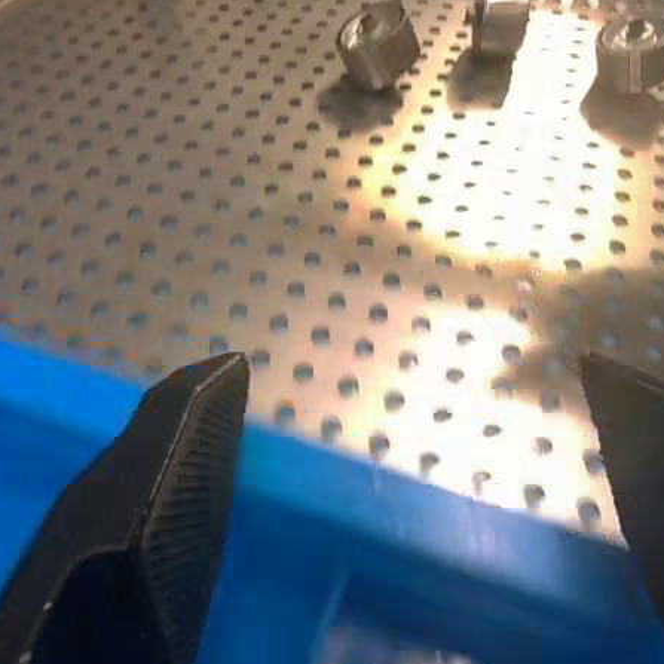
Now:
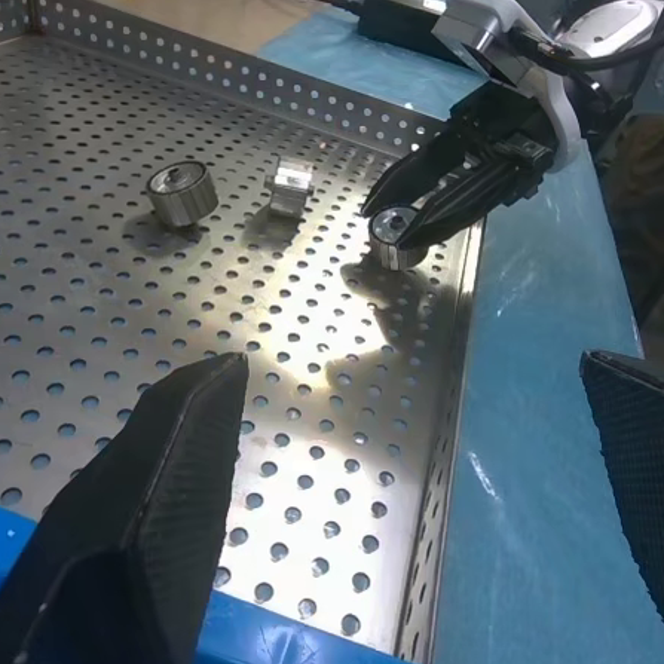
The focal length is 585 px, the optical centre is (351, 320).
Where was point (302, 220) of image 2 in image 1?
[515, 58]
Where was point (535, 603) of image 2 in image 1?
out of view
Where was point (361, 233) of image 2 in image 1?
[588, 63]
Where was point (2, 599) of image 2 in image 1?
on the gripper
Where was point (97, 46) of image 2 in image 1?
out of view
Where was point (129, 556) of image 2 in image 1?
on the gripper
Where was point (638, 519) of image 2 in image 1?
on the gripper
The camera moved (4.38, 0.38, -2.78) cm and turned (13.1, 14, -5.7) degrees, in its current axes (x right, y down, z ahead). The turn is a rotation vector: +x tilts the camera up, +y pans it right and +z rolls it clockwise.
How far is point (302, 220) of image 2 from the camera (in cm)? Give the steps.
Same point in image 1: (515, 58)
Lens distortion: small
Without the rotation = (515, 58) rotated by (-13.1, -14, 5.7) degrees = (378, 222)
Shift in x = 378 − 302 = 76 px
Pixels from centre = 378 − 351 = 27 px
Depth = (focal length × move right − pixels from centre × move ahead) ÷ shift = (585 × 4.38 − 27 × (-2.78)) ÷ 76 = (2562.3 − (-75.06)) ÷ 76 = 2637.36 ÷ 76 = 34.7 cm
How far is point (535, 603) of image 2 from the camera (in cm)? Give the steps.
Same point in image 1: out of view, so can't triangulate
Depth ≈ 19.0 cm
